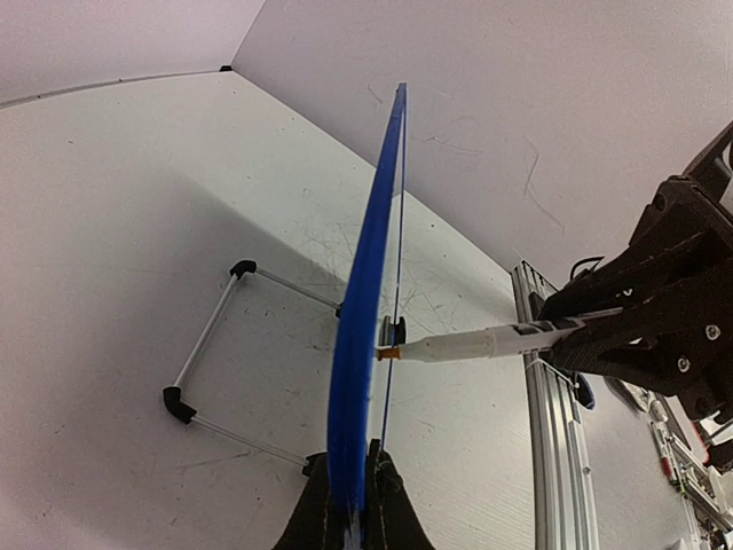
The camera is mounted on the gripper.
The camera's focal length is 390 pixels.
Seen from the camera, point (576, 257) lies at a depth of 72.9 cm.
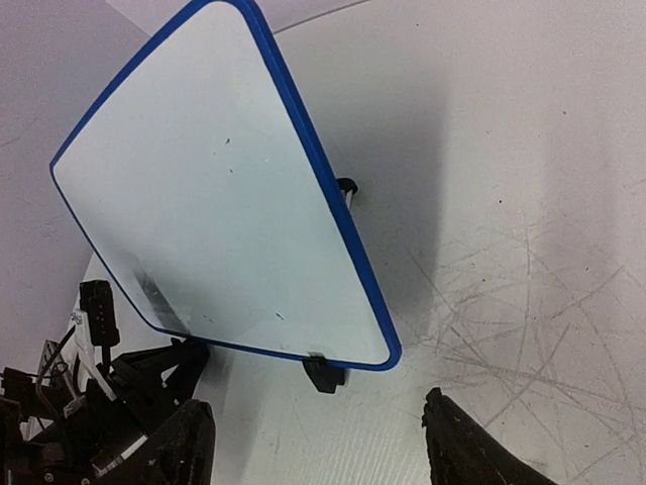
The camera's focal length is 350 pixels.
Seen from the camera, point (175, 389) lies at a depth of 27.9 cm.
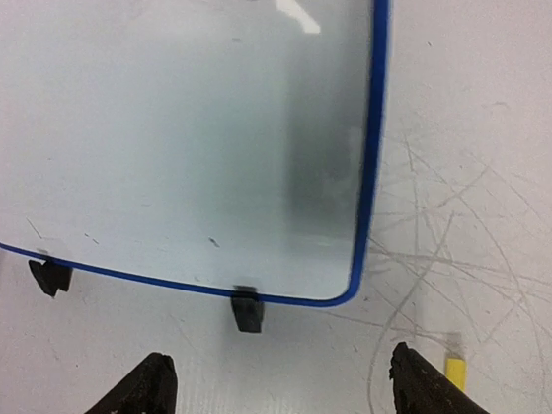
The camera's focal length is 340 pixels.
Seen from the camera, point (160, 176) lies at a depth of 14.8 cm.
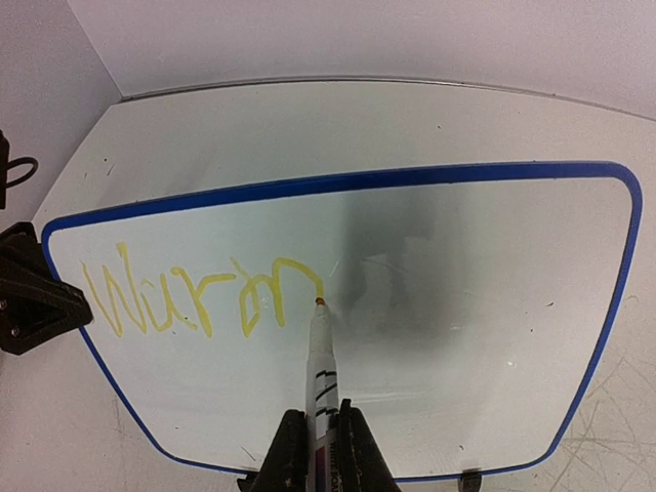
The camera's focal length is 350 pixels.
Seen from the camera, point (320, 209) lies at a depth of 12.9 cm.
